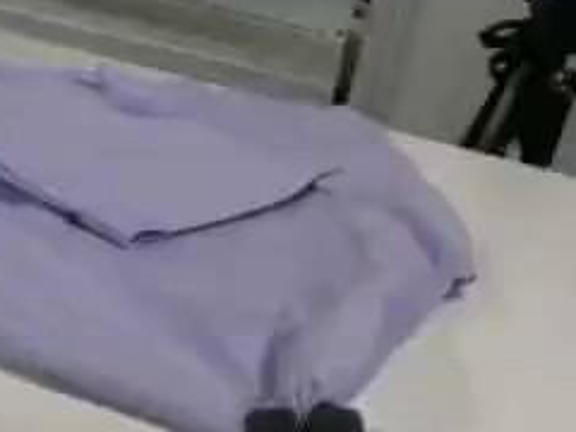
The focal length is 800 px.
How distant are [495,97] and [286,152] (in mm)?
682

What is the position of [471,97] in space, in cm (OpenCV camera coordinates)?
(32.2, -20.7, 141.3)

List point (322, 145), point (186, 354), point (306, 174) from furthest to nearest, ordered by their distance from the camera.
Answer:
point (322, 145) → point (306, 174) → point (186, 354)

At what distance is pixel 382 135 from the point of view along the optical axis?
543mm

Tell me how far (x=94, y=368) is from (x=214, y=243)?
0.11m

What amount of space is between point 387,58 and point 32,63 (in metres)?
0.85

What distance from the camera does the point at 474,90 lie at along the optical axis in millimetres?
1411

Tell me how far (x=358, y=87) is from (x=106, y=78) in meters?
0.84

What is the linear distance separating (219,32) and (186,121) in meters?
0.74

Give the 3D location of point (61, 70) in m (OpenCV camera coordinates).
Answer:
(-0.147, -0.093, 0.518)

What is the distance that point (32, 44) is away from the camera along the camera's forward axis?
0.62 m

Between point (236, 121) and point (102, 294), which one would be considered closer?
point (102, 294)

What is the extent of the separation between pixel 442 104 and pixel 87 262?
1.19m

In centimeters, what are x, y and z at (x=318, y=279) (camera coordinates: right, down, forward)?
(1.2, 2.6, 32.8)

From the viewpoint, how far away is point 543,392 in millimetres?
283

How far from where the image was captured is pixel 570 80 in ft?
3.07

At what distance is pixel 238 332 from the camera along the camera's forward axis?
0.28m

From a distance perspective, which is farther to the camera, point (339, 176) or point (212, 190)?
point (339, 176)

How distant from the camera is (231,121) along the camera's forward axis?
51.3cm

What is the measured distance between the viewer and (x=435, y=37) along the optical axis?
1.40 m

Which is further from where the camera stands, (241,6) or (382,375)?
(241,6)

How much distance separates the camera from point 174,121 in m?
0.48

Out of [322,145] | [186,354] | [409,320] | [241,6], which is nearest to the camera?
[186,354]
